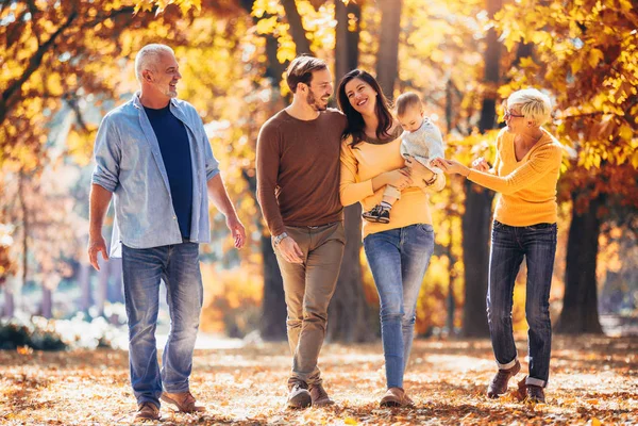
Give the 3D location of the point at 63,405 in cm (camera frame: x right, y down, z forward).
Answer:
(-202, 151, 1354)

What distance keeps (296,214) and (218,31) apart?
24285mm

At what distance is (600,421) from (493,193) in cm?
2743

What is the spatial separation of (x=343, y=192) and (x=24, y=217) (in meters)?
26.1

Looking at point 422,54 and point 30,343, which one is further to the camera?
point 422,54

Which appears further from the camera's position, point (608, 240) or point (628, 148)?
point (608, 240)

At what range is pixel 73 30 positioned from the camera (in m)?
27.0

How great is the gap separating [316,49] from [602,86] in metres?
16.6

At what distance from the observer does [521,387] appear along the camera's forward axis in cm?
1220

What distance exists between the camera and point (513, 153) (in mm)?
12085

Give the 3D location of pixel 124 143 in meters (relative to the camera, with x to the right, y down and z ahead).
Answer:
(-1.27, -0.46, 11.21)

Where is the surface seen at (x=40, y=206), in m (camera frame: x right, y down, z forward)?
(-9.08, -0.23, 56.06)

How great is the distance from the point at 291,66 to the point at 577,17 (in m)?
4.43

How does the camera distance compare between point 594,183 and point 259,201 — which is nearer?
point 259,201

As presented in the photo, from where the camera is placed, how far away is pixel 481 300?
36.4 m

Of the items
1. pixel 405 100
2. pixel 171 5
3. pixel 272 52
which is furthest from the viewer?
pixel 272 52

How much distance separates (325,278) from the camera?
11.6 metres

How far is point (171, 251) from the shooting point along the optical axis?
11448 millimetres

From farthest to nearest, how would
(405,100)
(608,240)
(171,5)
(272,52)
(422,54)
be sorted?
(608,240) > (422,54) > (272,52) > (171,5) > (405,100)

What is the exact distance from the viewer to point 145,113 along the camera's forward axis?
11.4 meters

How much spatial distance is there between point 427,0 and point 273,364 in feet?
46.2

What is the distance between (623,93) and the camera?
1233 centimetres

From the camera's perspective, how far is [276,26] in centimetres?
2400
